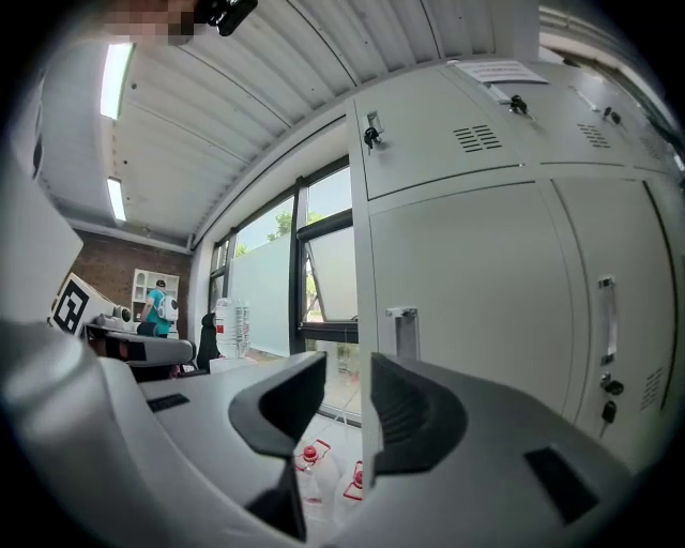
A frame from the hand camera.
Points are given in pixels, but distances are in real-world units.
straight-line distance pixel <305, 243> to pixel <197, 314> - 2.81 metres
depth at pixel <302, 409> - 0.07 metres
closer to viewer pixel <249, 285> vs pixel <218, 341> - pixel <218, 341>
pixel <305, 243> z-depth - 1.42 metres
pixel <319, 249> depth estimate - 1.39 metres
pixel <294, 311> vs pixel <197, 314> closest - pixel <294, 311>
